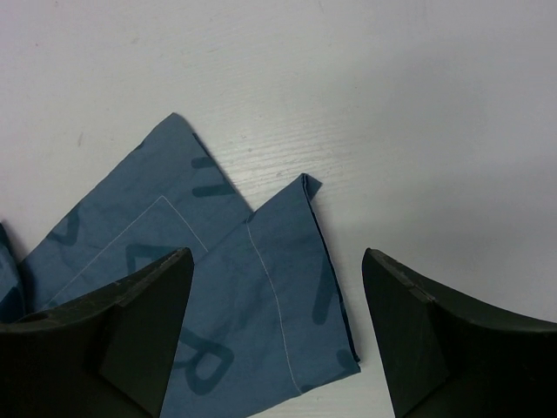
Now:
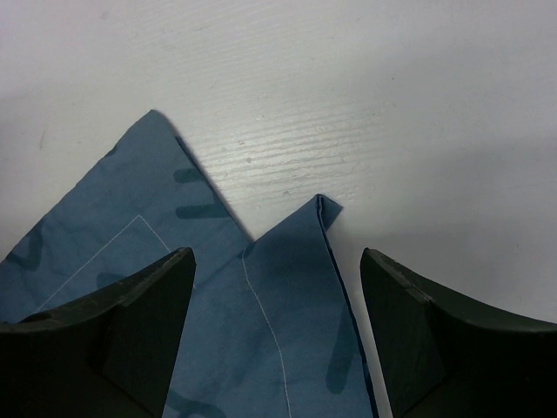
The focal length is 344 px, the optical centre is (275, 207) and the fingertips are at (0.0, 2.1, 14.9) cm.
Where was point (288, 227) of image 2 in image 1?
[280, 199]
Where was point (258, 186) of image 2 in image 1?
[257, 170]
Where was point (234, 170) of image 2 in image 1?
[238, 157]
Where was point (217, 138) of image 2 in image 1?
[225, 134]
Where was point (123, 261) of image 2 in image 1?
[148, 233]
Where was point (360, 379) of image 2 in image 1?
[338, 311]
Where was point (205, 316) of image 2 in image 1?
[218, 269]
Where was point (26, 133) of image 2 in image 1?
[67, 133]
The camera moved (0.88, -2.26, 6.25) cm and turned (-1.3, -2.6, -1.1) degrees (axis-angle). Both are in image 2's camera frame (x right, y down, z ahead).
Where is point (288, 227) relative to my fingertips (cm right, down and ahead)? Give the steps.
In image 1: (280, 199)
Lens distortion: small
Without the rotation = (280, 199) rotated by (1.3, 2.6, 1.1) degrees = (296, 191)
Shift in y = 191 - 227 = -36 px
Pixels from centre = 191 - 207 = -16 px
Depth = (focal length * move down - pixels from centre * move ahead) / shift = (344 * (-2.26) - (-16) * 6.25) / (-36) = (-777.44 - (-100)) / (-36) = -677.44 / (-36) = 18.8 cm
Right of the camera = (x - centre x) * depth / focal length = (288 - 275) * 18.8 / 344 = 0.7 cm
Down from the camera = (y - centre y) * depth / focal length = (227 - 207) * 18.8 / 344 = 1.1 cm
From the fingertips = (right, down, depth) - fingertips = (0.7, 1.1, 18.8) - (0.0, 2.1, 14.9) = (0.7, -1.0, 3.9) cm
Between the fingers? no
